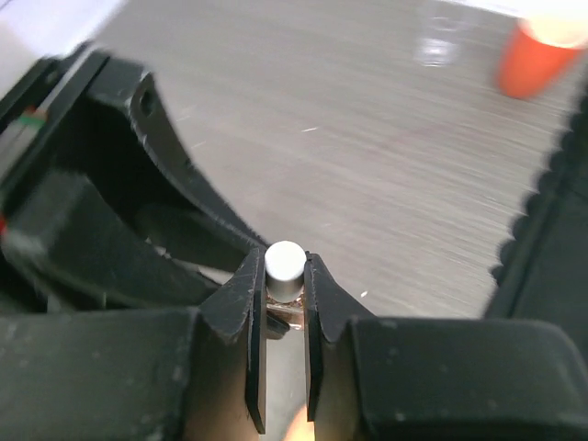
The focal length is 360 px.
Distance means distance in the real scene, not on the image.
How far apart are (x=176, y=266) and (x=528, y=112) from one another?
549mm

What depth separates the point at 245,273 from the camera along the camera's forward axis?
4.60 inches

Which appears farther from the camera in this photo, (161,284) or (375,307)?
(375,307)

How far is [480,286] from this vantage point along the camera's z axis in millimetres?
413

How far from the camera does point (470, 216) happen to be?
0.446 meters

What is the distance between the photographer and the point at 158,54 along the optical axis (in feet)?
1.934

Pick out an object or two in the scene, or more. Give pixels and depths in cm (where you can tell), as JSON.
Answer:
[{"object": "white cap", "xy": [284, 262], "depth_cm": 13.0}, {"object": "bottle", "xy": [283, 310]}, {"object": "orange mug", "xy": [542, 46], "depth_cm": 41.9}]

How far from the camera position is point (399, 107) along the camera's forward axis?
1.691 feet

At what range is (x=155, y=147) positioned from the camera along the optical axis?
0.122m

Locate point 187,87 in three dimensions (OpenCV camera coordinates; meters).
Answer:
(-0.167, -0.206, 0.557)

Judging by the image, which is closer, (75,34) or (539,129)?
(539,129)

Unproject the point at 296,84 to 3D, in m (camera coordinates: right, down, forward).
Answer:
(0.001, -0.205, 0.544)

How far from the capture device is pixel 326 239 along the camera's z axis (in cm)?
44.7

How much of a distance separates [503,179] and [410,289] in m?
0.195

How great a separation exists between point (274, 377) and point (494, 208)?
335 mm

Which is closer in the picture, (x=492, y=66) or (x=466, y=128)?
(x=466, y=128)

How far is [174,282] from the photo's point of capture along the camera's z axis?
0.125 metres

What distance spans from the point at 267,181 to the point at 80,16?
0.476 meters
